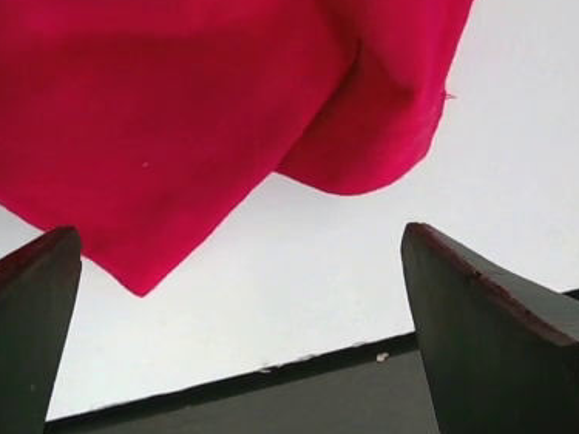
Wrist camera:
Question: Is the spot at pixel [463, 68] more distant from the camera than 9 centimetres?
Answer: Yes

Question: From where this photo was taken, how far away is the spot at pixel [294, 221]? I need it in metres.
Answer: Close to 0.212 metres.

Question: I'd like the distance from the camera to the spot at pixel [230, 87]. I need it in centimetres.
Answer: About 16.8 centimetres.

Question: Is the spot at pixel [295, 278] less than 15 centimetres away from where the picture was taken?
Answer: No

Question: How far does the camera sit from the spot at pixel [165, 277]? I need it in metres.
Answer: 0.210 metres or so.

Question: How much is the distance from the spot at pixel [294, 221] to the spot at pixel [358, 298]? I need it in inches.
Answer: Around 1.9 inches.

